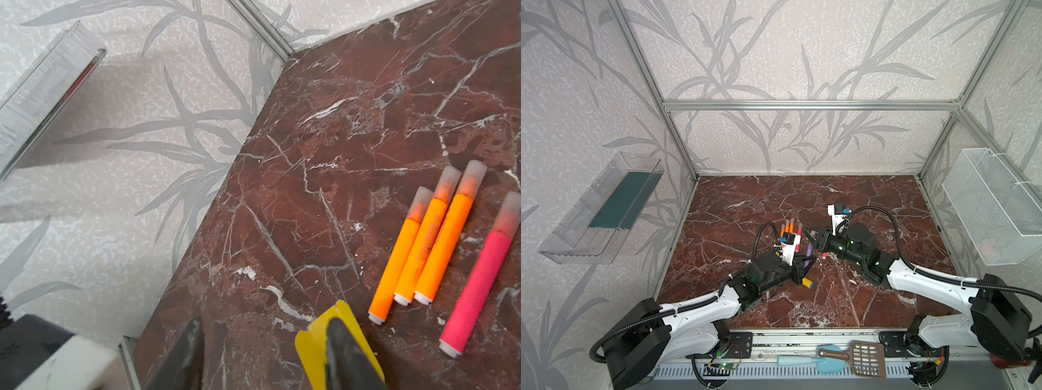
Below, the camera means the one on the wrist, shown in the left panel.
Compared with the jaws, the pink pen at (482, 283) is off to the right.
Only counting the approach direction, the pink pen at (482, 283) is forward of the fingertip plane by 0.107 m.
